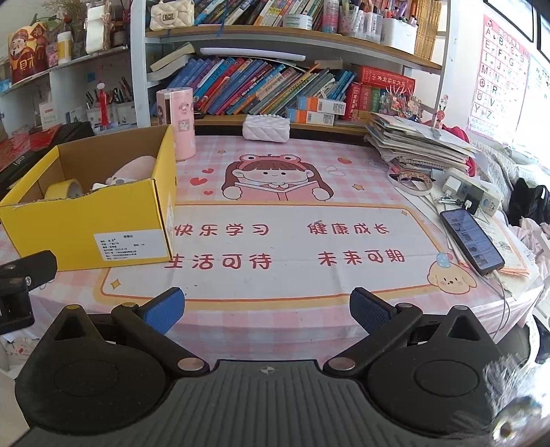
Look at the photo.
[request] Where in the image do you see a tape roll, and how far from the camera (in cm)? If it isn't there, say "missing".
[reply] (65, 189), 29.4 centimetres
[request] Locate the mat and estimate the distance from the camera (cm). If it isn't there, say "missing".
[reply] (292, 240), 36.2 centimetres
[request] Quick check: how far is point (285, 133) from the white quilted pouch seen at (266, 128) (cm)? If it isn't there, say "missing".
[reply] 5.4 centimetres
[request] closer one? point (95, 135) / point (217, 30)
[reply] point (217, 30)
